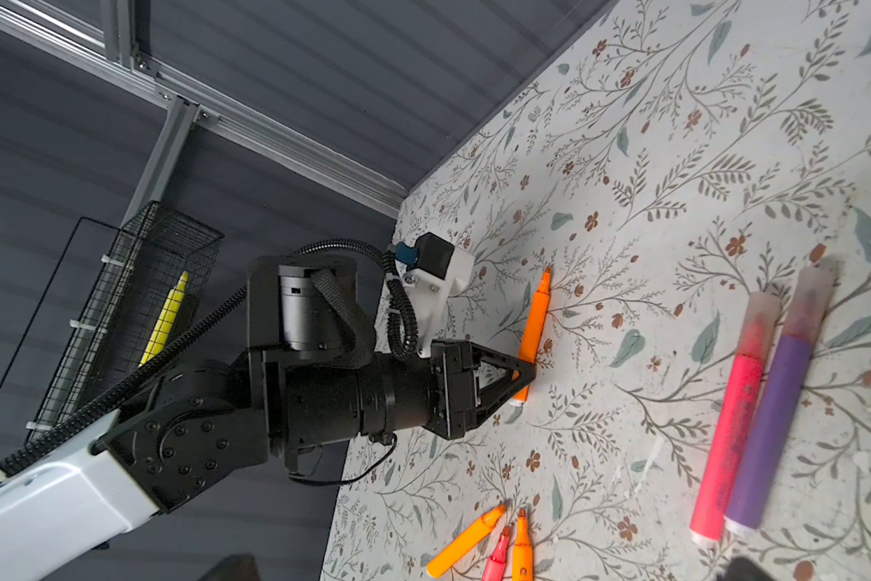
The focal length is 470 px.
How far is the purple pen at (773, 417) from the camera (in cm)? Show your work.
Actual span ~ 13.4 cm
Opposite edges: (738, 532), (819, 267)
Apparent span = sqrt((819 - 738)**2 + (532 - 267)**2) = 277 px
Depth = focal length * actual span / apparent span = 470 * 13.4 / 277 = 22.7 cm
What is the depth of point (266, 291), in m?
0.296
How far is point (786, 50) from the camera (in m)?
0.305
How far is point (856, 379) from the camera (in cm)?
22.3
